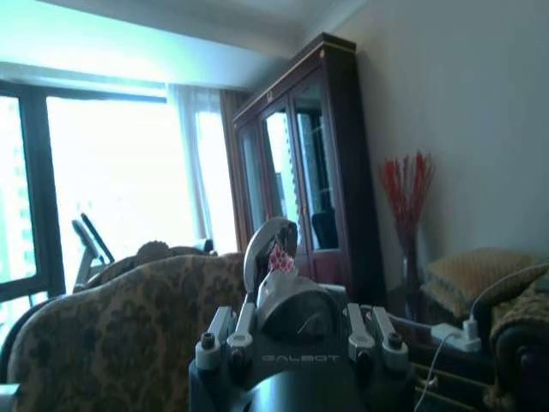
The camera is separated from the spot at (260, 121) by 308 cm.
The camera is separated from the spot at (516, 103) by 160 cm.
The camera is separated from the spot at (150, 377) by 101 cm.
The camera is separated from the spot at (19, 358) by 86 cm.
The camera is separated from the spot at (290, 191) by 269 cm.
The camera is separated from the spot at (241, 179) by 355 cm.
